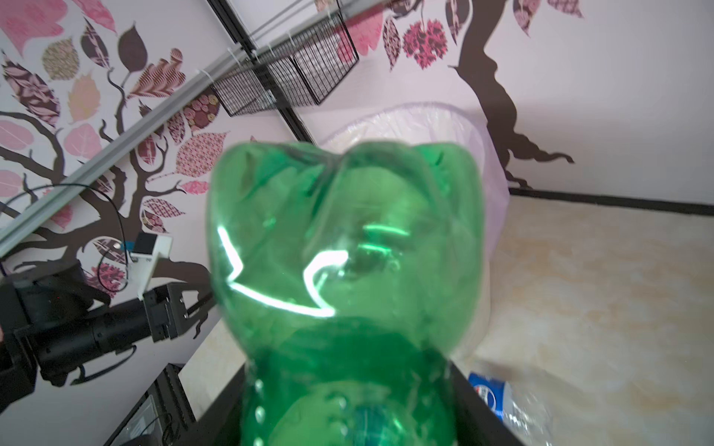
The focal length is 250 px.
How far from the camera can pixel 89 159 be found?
511 mm

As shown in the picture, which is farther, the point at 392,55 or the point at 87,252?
the point at 87,252

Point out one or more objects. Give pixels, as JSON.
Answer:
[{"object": "green bottle", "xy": [348, 251]}]

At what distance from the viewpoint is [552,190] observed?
1.677 feet

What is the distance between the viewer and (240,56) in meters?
0.675

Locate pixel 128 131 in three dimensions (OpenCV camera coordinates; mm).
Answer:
(-479, -165, 549)

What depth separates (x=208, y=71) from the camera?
2.067ft

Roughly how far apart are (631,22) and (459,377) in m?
0.489

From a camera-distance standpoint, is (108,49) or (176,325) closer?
(176,325)

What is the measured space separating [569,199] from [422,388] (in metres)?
0.595

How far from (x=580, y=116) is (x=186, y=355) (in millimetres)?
1054

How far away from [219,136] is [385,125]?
1.732 ft

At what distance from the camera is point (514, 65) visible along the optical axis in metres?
0.415

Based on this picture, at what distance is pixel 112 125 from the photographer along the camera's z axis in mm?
542

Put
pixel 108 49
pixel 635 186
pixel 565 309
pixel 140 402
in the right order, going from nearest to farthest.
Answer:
1. pixel 565 309
2. pixel 635 186
3. pixel 108 49
4. pixel 140 402

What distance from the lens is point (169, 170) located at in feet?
2.066

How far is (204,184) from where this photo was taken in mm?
692

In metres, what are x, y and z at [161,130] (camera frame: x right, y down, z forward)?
(-0.447, -0.184, 0.604)
